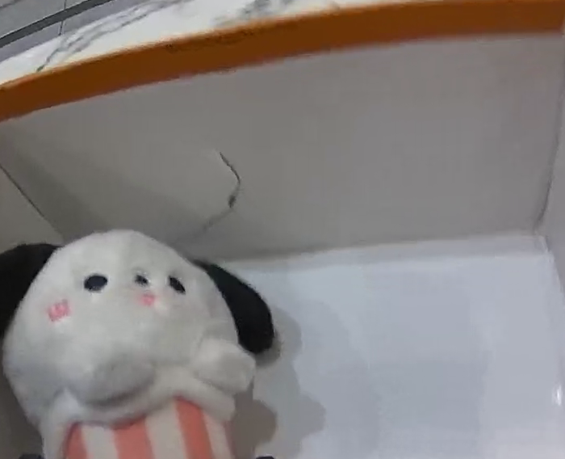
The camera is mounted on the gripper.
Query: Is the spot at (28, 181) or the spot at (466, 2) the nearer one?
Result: the spot at (466, 2)
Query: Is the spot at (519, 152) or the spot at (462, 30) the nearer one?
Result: the spot at (462, 30)
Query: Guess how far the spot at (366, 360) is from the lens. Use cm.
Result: approximately 23 cm
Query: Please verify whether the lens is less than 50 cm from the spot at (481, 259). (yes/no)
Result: yes
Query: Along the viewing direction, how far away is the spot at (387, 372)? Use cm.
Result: approximately 22 cm
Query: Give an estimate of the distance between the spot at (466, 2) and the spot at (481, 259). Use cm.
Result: approximately 11 cm
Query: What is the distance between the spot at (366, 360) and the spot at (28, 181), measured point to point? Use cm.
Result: approximately 15 cm
